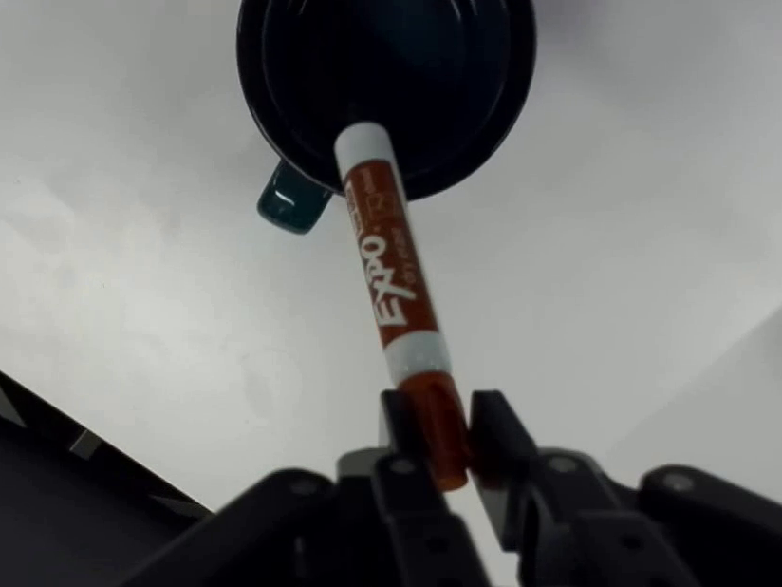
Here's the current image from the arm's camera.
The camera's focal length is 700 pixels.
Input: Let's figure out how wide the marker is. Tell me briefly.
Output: 1.5 cm wide.
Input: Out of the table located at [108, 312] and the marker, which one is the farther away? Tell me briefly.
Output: The table, by depth.
